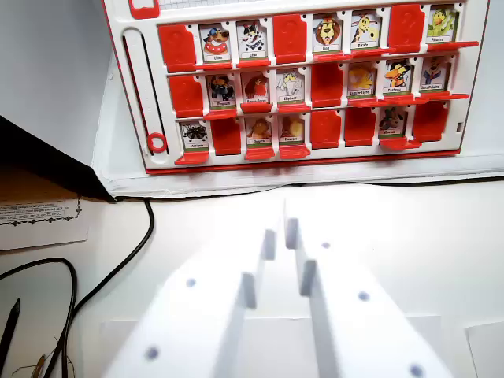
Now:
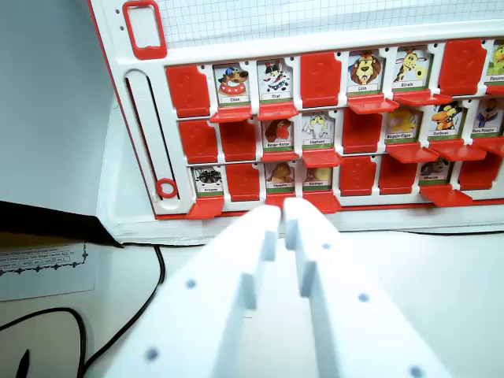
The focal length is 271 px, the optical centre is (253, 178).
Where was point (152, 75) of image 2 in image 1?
[146, 33]
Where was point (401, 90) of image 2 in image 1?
[358, 49]
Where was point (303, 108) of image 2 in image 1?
[276, 64]
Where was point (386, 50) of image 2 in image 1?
[342, 13]
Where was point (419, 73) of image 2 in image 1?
[372, 35]
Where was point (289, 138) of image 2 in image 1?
[266, 94]
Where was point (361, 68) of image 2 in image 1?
[323, 30]
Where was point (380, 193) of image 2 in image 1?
[346, 145]
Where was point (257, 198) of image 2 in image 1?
[239, 152]
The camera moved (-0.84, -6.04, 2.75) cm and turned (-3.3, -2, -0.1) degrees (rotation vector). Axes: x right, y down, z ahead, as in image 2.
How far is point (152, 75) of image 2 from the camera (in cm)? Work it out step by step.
Same point in image 1: (146, 33)
Lens distortion: small
Corrected for the turn = (146, 33) rotated by (3.3, 2, 0.1) degrees = (154, 14)
Disparity in y = 14 − 75 = -61 px
Pixels from centre = 14 − 178 = -164 px
Depth = (focal length × move down − pixels from centre × move ahead) ÷ disparity = (271 × (-6.04) − (-164) × 2.75) ÷ (-61) = (-1636.84 − (-451)) ÷ (-61) = -1185.84 ÷ (-61) = 19.4 cm
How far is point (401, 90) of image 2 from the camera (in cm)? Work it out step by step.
Same point in image 1: (358, 49)
Lens distortion: small
Corrected for the turn = (358, 49) rotated by (3.3, 2, 0.1) degrees = (373, 27)
Disparity in y = 27 − 90 = -63 px
Pixels from centre = 27 − 178 = -151 px
Depth = (focal length × move down − pixels from centre × move ahead) ÷ disparity = (271 × (-6.04) − (-151) × 2.75) ÷ (-63) = (-1636.84 − (-415.25)) ÷ (-63) = -1221.59 ÷ (-63) = 19.4 cm
